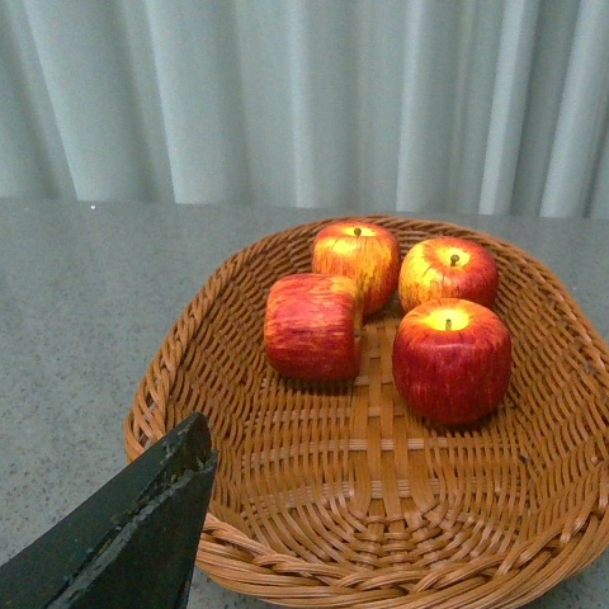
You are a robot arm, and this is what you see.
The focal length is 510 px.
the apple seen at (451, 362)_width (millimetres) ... 65
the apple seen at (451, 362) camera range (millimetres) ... 260
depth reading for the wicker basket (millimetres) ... 250
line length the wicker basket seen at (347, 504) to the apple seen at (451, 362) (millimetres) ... 88
